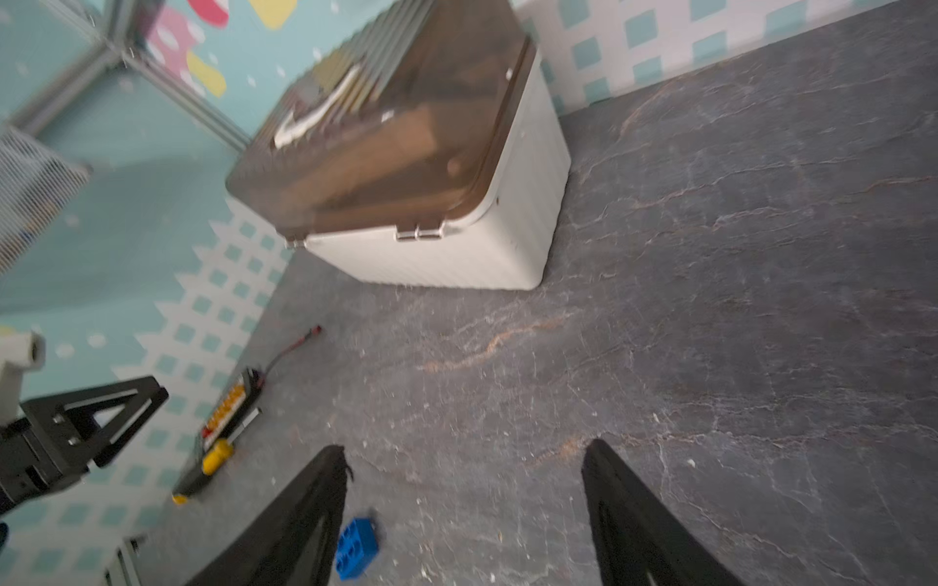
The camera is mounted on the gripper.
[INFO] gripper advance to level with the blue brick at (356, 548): 0.105m
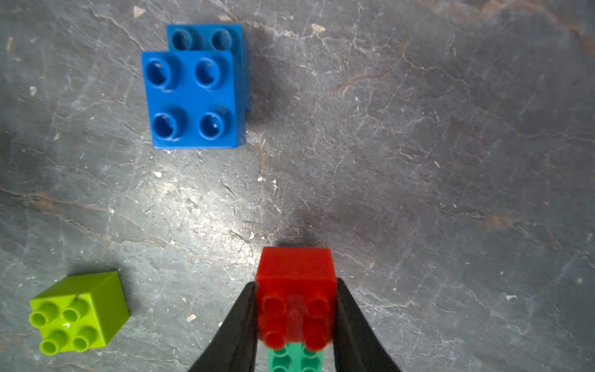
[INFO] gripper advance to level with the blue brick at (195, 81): 0.016m
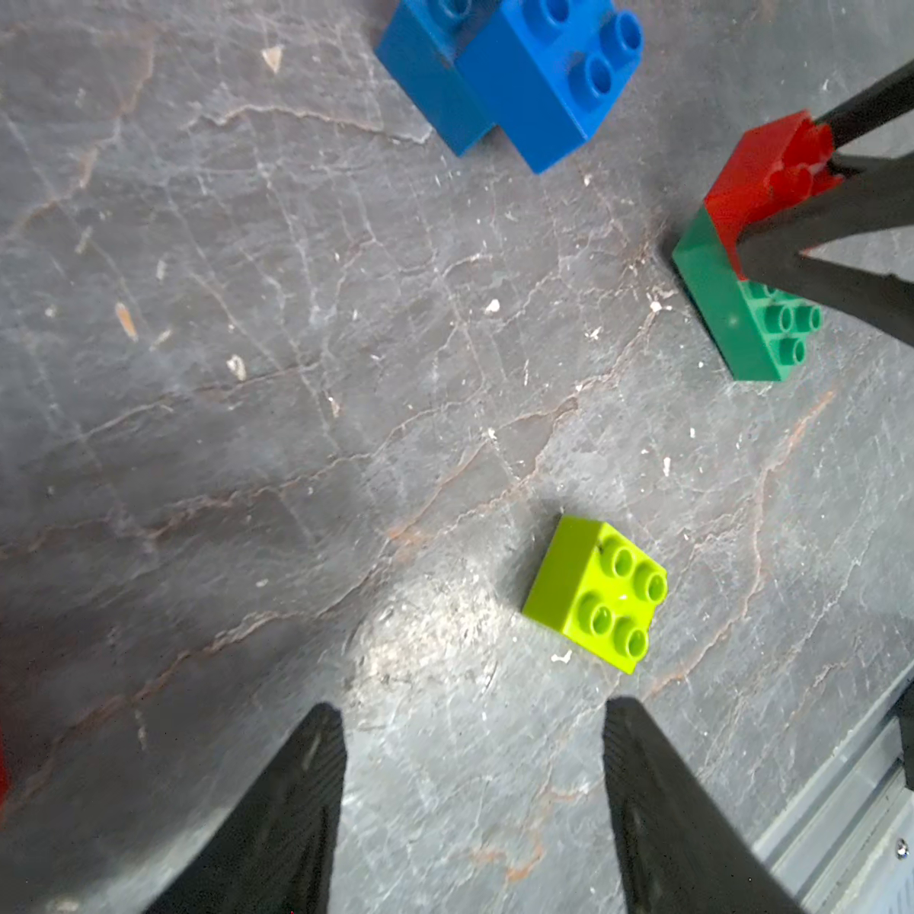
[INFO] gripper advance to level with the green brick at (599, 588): 0.049m
